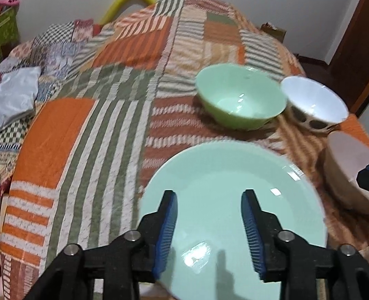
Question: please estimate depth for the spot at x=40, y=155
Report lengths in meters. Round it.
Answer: Maybe 0.25 meters.

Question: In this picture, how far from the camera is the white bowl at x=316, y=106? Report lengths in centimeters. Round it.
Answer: It's about 37 centimeters away.

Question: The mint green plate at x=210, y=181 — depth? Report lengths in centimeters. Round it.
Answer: Somewhere near 23 centimeters.

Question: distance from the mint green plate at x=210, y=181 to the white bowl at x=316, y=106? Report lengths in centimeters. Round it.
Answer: Close to 31 centimeters.

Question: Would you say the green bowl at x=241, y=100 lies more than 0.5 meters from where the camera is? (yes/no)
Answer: No

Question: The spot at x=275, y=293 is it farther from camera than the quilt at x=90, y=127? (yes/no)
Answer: No

